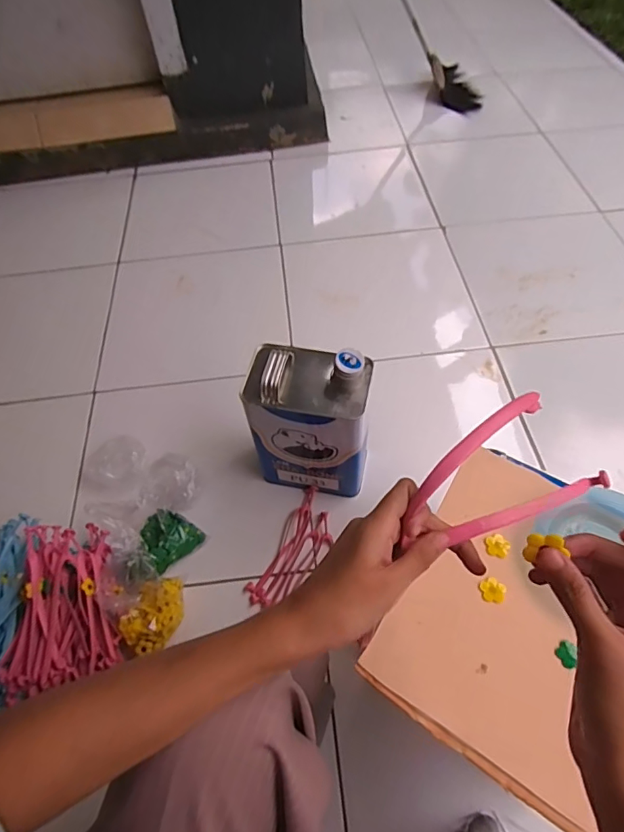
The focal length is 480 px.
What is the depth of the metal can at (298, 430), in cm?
72.6
